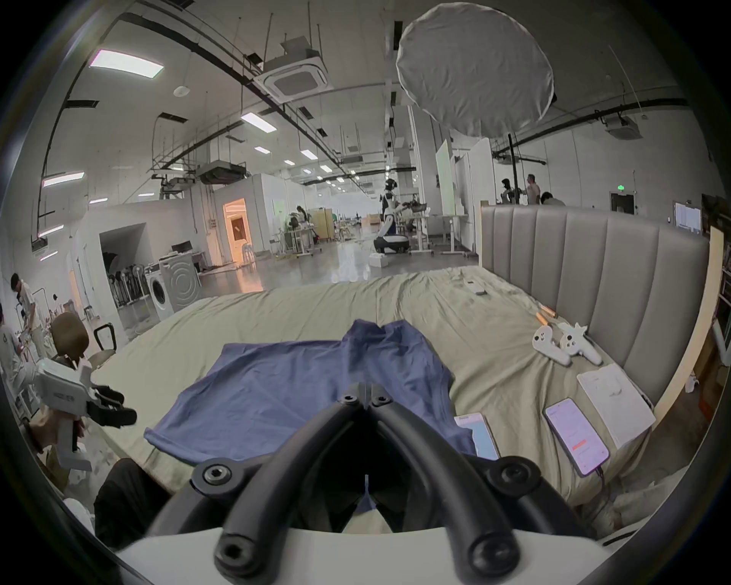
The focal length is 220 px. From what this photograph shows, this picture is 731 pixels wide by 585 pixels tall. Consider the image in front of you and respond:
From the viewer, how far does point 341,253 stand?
5068mm

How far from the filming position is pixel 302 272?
3975mm

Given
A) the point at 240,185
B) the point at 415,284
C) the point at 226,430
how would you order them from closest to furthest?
the point at 226,430, the point at 415,284, the point at 240,185

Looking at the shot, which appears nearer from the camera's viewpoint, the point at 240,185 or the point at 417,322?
the point at 417,322

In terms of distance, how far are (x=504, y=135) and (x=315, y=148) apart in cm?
741.7

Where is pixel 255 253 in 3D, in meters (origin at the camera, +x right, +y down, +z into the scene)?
(-3.769, -1.324, 6.693)

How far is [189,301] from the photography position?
2.263 meters

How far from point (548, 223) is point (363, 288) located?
2.715ft

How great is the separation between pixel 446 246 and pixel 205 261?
7555mm

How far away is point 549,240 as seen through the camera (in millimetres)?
529

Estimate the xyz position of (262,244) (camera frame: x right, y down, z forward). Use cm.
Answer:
(-350.7, -162.2, 667.2)

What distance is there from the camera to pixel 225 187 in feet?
20.046

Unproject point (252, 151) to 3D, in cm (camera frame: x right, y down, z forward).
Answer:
(-410.9, -512.4, 602.6)

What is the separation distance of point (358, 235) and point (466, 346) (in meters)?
6.530

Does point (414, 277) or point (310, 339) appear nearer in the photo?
point (310, 339)

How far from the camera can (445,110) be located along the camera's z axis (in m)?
0.885

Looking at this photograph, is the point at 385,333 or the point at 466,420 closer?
the point at 466,420

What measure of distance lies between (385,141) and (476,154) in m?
5.406

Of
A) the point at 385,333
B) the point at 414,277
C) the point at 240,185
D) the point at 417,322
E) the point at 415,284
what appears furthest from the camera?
the point at 240,185

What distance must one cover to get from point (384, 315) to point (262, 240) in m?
7.130

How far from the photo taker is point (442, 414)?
1.067ft

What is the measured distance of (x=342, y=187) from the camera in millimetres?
6772

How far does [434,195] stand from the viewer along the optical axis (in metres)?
5.221
